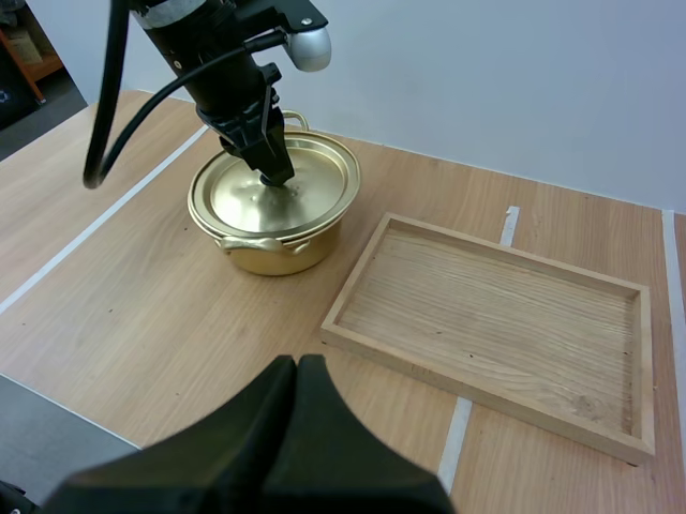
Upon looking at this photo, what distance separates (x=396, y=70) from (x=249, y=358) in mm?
364

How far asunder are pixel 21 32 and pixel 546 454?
2801mm

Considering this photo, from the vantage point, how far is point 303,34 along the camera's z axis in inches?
11.12

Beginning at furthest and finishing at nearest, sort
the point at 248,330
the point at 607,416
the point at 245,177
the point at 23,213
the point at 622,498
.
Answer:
the point at 23,213
the point at 245,177
the point at 248,330
the point at 607,416
the point at 622,498

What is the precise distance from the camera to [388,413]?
33.4 cm

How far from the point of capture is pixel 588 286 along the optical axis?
39.8cm

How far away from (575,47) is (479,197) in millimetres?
177

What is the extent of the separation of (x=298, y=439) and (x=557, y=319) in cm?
36.9

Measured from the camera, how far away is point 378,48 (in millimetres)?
476

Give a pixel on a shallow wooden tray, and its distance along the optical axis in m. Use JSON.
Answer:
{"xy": [493, 311], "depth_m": 0.385}

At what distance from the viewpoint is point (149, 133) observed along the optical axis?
1.996 ft

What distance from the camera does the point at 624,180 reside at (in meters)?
0.472

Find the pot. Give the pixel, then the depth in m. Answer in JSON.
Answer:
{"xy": [269, 250], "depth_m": 0.348}

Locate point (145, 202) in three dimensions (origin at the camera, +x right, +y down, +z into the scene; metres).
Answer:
(-0.247, -0.072, 0.510)

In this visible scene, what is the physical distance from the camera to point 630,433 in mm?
310

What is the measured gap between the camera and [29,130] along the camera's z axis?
6.365 ft

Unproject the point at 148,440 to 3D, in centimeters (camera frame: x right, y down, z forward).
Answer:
(-15.5, 14.2, 32.4)

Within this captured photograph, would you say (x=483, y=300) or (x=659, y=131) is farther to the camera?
(x=659, y=131)

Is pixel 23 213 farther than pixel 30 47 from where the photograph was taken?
No
